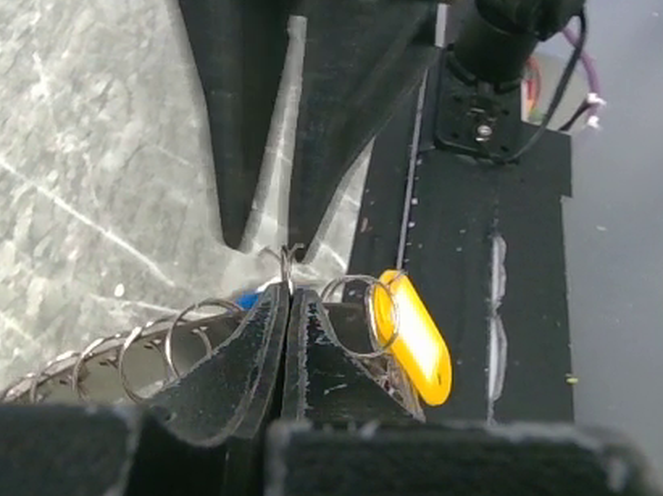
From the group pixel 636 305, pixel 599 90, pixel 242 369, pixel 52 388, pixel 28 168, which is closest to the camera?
pixel 242 369

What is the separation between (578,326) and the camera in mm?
425

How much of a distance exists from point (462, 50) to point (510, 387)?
272mm

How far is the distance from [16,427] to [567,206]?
1.598ft

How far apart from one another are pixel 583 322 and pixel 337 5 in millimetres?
352

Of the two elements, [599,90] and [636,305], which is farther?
[599,90]

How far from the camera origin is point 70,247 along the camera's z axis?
1.280 feet

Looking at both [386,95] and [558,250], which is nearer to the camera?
[386,95]

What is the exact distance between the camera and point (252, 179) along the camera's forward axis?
16.9cm

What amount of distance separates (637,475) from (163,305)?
0.369 metres

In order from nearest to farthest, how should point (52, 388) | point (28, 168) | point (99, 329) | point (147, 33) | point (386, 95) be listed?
point (386, 95) → point (52, 388) → point (99, 329) → point (28, 168) → point (147, 33)

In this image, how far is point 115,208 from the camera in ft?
1.347

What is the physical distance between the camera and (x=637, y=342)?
1.400ft

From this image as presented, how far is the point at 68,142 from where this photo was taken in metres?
0.430

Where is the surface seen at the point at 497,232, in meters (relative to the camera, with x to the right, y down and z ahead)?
(0.118, -0.011, 0.452)

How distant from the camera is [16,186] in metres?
0.405

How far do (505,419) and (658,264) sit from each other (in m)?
0.185

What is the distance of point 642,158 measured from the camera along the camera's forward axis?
522 millimetres

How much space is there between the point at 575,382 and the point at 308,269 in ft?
0.600

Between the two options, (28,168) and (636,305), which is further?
(636,305)

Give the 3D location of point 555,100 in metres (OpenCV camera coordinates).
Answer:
(0.163, -0.107, 0.458)

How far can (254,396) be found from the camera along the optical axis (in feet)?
0.277

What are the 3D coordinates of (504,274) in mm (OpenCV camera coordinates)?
(118, 18, 435)
